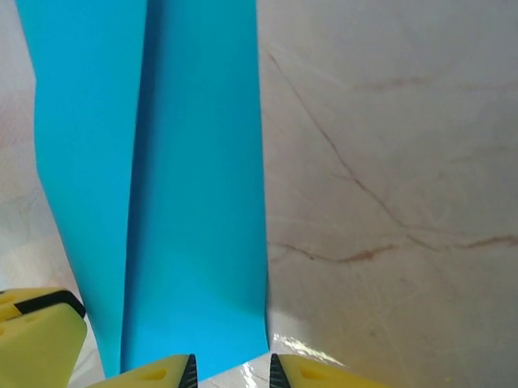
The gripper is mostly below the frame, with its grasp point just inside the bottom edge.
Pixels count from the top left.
How far is the paper seen at column 193, row 192 displaced sideways from the gripper fingers, in mm?
-> Left: 10 millimeters
Find the gripper-frame vertical offset from the pointing axis to the paper seen at column 193, row 192.
A) down: 38 millimeters
B) up: 38 millimeters
-> B)
